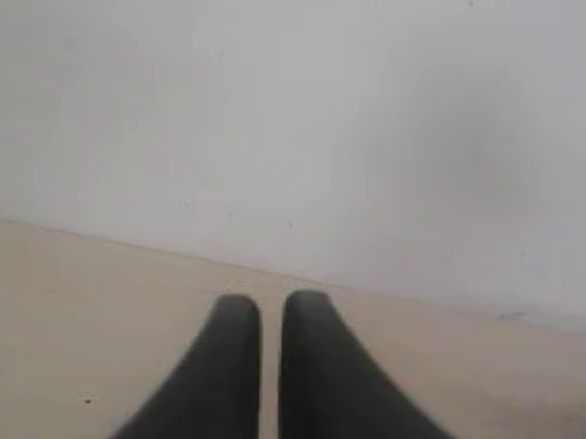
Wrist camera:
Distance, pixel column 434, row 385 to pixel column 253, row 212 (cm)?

About 20.8 cm

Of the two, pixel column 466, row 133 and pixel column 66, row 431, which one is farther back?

Pixel column 466, row 133

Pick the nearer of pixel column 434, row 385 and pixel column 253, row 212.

Pixel column 434, row 385

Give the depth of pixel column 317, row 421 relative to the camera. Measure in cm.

About 8.7 cm

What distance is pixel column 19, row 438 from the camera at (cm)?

About 44.7 cm

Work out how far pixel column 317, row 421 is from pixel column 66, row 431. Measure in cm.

About 40.7 cm

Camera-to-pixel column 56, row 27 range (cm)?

About 64.3 cm

